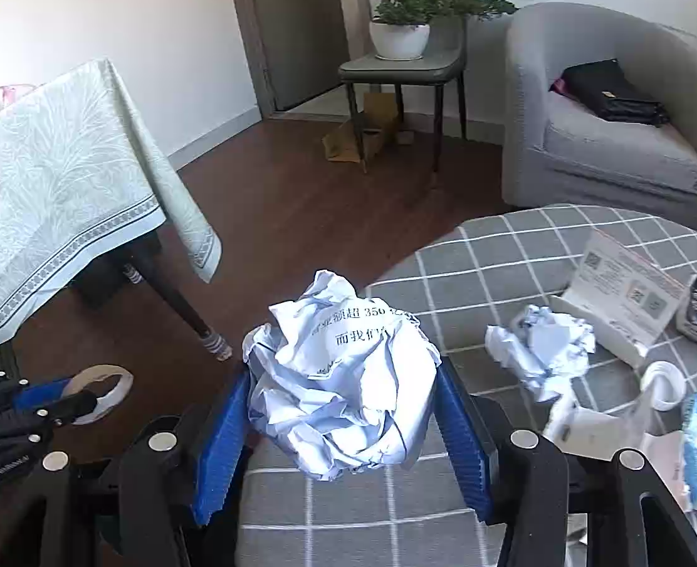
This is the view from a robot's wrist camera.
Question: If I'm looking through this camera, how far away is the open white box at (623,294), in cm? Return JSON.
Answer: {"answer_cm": 20.1}

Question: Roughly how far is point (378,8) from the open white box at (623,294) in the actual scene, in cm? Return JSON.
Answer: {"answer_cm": 124.4}

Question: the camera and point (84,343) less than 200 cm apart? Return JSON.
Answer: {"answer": true}

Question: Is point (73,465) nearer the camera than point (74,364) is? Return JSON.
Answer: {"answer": true}

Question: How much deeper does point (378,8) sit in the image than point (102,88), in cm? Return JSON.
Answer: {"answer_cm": 62.1}

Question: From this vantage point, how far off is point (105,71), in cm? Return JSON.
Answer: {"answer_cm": 41.3}

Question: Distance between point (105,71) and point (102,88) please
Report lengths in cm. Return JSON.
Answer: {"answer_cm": 2.7}

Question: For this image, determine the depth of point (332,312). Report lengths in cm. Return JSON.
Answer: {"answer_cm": 10.8}

